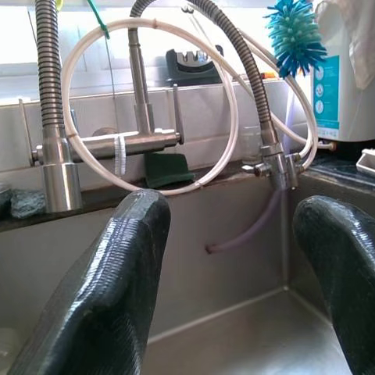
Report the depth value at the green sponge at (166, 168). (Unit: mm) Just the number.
452
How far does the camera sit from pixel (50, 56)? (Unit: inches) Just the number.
8.9
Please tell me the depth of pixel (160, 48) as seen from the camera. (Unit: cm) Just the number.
50.0
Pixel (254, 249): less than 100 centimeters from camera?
Yes
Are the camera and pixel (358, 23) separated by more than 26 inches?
No
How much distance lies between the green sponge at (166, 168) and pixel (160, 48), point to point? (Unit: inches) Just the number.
7.8
